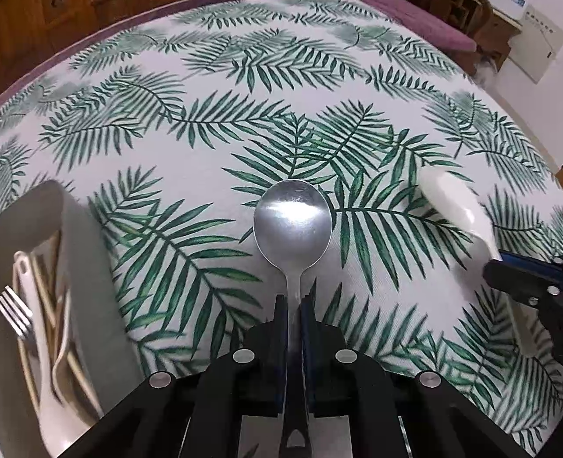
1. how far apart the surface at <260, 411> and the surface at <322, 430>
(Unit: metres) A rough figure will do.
0.09 metres
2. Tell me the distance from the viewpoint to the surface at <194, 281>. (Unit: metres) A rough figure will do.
0.16 metres
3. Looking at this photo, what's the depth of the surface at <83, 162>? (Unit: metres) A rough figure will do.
0.20 metres
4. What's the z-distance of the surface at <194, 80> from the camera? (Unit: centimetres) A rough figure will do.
25 centimetres
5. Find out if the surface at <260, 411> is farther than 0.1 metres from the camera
No
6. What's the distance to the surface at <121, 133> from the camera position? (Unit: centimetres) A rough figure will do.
21 centimetres
